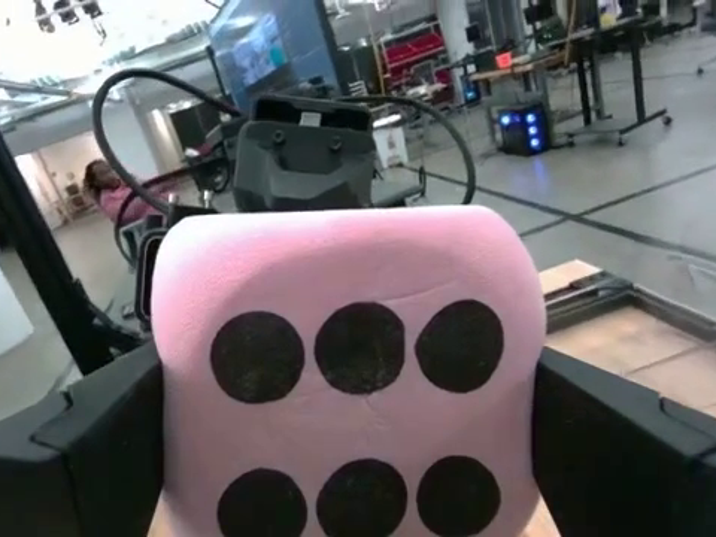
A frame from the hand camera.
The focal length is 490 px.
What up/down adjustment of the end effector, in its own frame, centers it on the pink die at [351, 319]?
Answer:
up: 2 centimetres
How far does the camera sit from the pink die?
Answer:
approx. 8 centimetres
